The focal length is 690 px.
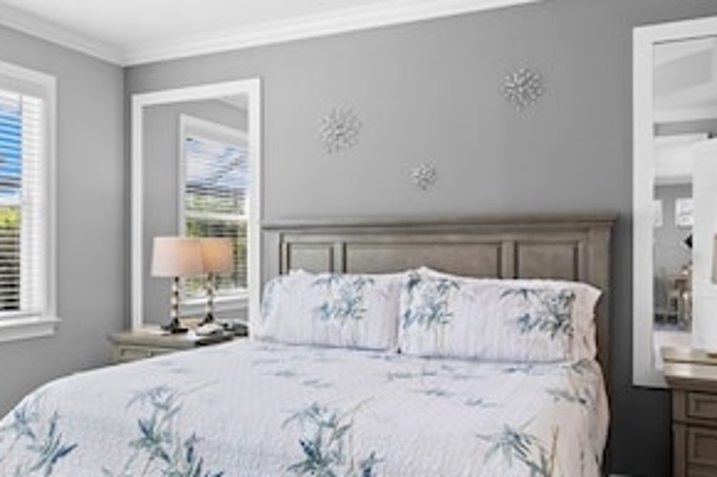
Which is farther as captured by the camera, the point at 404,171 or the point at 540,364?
the point at 404,171

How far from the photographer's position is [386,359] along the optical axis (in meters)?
2.88

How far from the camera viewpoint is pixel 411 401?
2.05 metres

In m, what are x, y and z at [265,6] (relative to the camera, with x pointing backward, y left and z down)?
(-3.89, 0.53, -1.30)

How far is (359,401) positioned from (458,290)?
1.24 meters

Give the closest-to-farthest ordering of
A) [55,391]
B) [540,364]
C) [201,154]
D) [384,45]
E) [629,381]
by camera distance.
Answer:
[55,391], [540,364], [629,381], [384,45], [201,154]

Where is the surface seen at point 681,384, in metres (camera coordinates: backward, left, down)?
(-2.84, -1.30, 0.60)

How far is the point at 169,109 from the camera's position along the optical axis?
4.69 meters

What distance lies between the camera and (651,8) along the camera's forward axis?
3436 millimetres

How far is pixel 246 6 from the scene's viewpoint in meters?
3.88

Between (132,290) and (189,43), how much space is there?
1.69m

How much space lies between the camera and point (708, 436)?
9.22ft

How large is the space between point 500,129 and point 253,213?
5.18ft

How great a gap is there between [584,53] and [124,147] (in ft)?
9.71

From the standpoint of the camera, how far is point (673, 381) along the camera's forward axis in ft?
9.36

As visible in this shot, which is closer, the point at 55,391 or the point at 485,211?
the point at 55,391

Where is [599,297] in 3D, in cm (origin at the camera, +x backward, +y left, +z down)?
(-334, -114, 29)

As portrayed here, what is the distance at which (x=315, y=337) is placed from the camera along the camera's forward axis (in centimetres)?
325

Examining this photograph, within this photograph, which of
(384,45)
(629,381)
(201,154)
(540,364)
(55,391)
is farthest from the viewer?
(201,154)

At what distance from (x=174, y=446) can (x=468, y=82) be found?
2.58m

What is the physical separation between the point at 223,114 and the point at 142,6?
92 cm

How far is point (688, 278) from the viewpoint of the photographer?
130 inches
